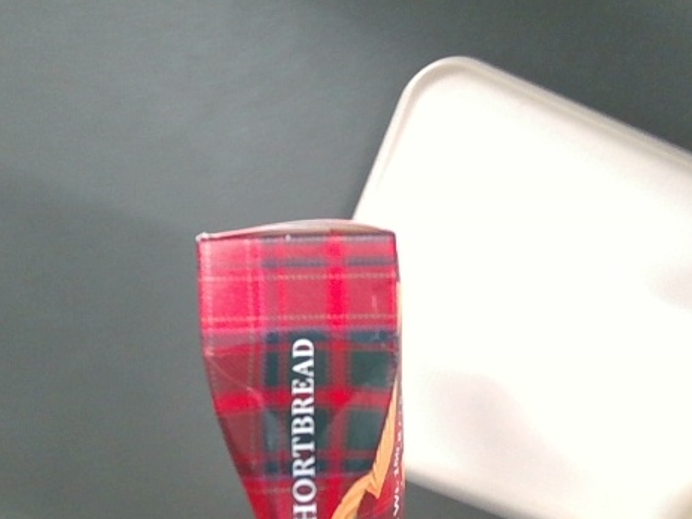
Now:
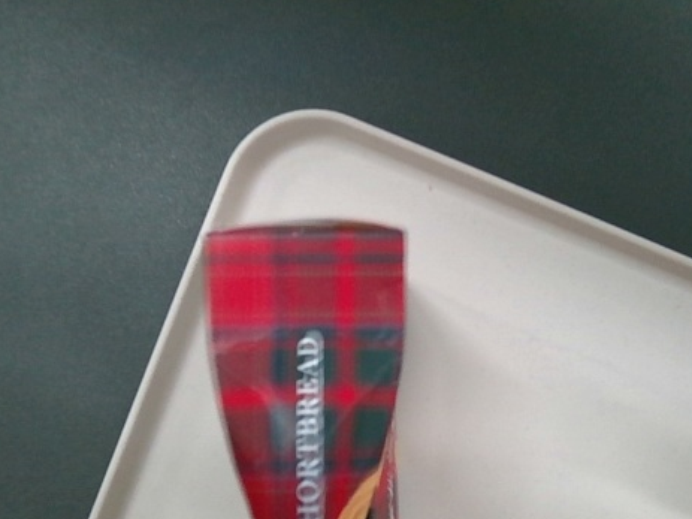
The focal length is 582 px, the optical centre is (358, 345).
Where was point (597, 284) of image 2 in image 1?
[613, 171]
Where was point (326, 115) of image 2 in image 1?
[460, 62]
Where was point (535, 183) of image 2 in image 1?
[580, 106]
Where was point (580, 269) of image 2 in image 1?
[604, 161]
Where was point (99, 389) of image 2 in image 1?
hidden
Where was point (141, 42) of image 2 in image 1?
[344, 14]
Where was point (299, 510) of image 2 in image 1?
moved
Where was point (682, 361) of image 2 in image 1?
[661, 219]
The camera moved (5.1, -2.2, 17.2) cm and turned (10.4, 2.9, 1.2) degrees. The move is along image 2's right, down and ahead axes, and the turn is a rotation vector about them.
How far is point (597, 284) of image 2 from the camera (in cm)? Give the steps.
Same point in image 1: (613, 171)
Lens distortion: small
Corrected for the turn = (613, 171) rotated by (-10.4, -2.9, -1.2) degrees = (568, 279)
Disparity in x = 568 − 597 = -29 px
Pixels from centre = 568 − 358 = 210 px
Depth = (focal length × move right − pixels from centre × move ahead) ÷ disparity = (582 × 5.1 − 210 × 17.2) ÷ (-29) = (2968.2 − 3612) ÷ (-29) = -643.8 ÷ (-29) = 22.2 cm
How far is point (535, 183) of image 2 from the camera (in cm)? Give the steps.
Same point in image 1: (580, 106)
Lens distortion: small
Corrected for the turn = (580, 106) rotated by (-10.4, -2.9, -1.2) degrees = (532, 221)
Disparity in y = 221 − 183 = 38 px
Pixels from centre = 221 − 345 = -124 px
Depth = (focal length × move down − pixels from centre × move ahead) ÷ disparity = (582 × (-2.2) − (-124) × 17.2) ÷ 38 = (-1280.4 − (-2132.8)) ÷ 38 = 852.4 ÷ 38 = 22.4 cm
